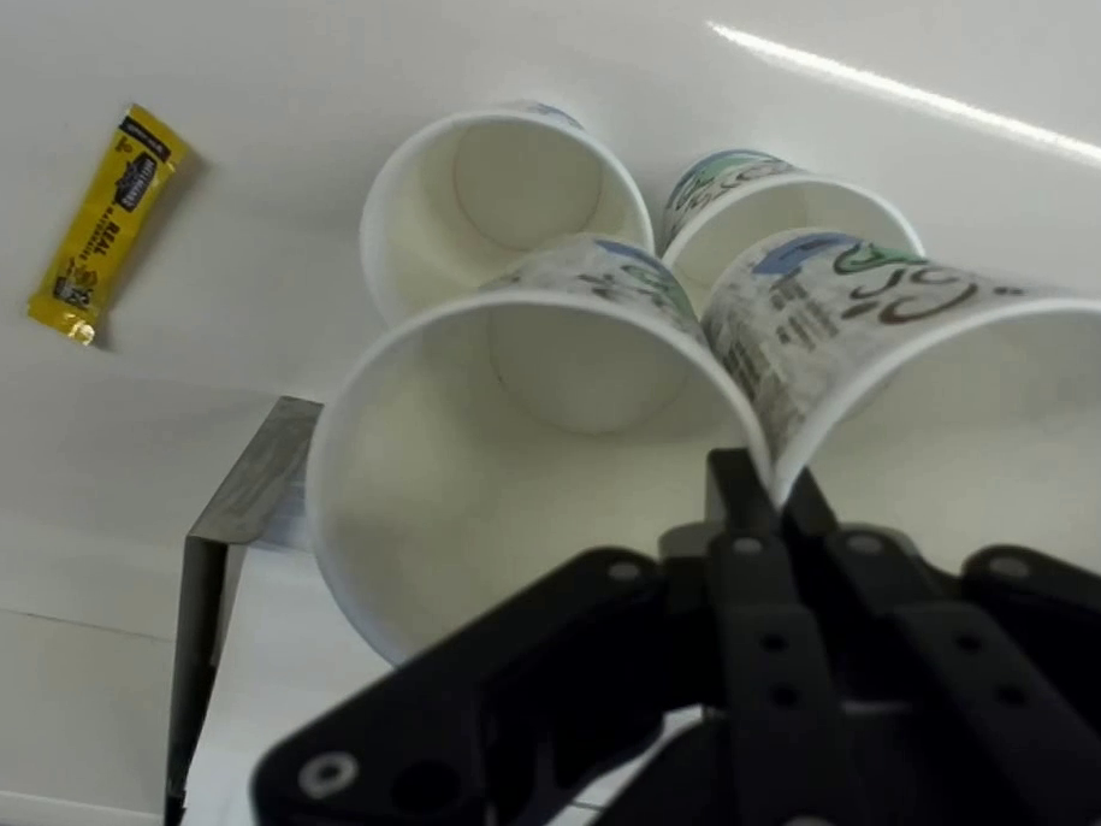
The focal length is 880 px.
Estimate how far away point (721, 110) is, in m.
0.354
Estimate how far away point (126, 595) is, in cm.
45.9
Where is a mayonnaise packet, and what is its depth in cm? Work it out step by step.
Pixel: (108, 223)
Edges: (79, 209), (139, 239)
Apparent size = √((139 - 79)² + (239 - 209)²) = 67 px
True size ≈ 2.7 cm
Depth = focal length × true size / apparent size = 880 × 2.7 / 67 = 35.5 cm
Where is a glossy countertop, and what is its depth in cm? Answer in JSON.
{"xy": [1029, 7], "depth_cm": 33.8}
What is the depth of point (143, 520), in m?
0.439
